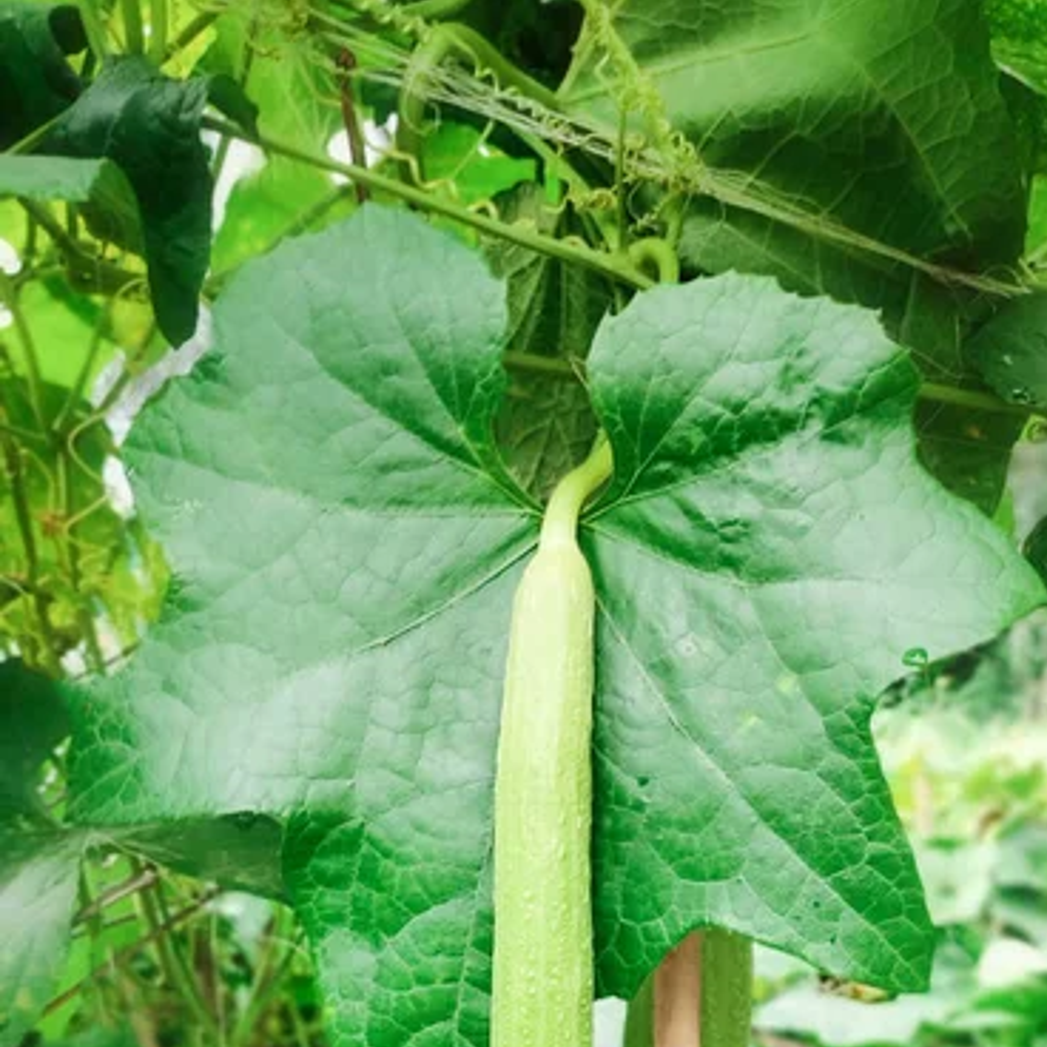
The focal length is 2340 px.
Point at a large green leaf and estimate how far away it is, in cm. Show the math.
Position in the image: (416, 610)
Edge pixels: (92, 687), (1022, 610)
Size in the image = √((1022 - 92)² + (687 - 610)²) = 933 px
True size ≈ 24.9 cm
Distance from the camera = focal length × true size / size in the image = 2340 × 24.9 / 933 = 62.5 cm
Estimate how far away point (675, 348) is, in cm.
61.0
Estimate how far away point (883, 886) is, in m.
0.597
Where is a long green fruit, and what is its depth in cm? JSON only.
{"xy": [544, 1000], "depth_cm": 57.7}
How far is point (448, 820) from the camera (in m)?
0.625
